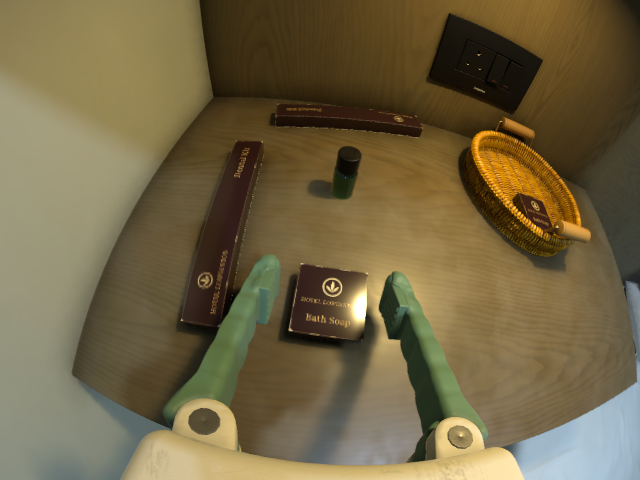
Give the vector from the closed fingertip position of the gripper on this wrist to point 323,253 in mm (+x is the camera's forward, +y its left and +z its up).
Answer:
(47, 5, 20)

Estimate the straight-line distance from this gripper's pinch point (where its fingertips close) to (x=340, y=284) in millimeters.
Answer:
17

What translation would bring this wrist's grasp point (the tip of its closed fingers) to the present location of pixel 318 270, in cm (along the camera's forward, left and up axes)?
(2.0, 0.9, 0.9)

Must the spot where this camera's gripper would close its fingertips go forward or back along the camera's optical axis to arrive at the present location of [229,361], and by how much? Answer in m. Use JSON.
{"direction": "back", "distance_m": 0.090}

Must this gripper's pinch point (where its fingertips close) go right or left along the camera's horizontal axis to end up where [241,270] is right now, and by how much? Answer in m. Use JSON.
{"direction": "left", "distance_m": 0.073}

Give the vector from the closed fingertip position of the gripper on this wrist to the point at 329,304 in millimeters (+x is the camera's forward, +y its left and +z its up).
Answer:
(6, 1, -14)

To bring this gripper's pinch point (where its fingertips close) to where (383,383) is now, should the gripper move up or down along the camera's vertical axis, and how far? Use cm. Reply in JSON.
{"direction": "down", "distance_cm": 7.6}

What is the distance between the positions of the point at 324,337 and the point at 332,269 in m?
0.05

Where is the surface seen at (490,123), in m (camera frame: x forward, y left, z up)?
(0.315, -0.269, 0.183)

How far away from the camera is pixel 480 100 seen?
0.29 meters

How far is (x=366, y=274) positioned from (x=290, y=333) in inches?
2.86

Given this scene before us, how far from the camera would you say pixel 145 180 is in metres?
0.24

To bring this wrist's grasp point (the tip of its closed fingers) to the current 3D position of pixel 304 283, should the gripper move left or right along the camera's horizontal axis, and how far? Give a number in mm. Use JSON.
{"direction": "left", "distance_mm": 19}

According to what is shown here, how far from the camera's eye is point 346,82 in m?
0.31

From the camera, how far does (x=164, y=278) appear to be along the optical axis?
0.639 ft

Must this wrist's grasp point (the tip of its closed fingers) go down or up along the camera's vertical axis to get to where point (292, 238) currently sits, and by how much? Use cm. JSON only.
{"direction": "up", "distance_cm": 3.3}

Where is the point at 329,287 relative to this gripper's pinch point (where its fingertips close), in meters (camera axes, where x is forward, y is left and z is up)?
(0.013, 0.001, -0.003)

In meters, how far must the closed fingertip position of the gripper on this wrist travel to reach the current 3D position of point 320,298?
0.01

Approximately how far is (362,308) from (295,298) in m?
0.05

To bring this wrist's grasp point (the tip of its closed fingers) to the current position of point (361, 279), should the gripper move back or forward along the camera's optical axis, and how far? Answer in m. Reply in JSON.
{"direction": "forward", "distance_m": 0.019}
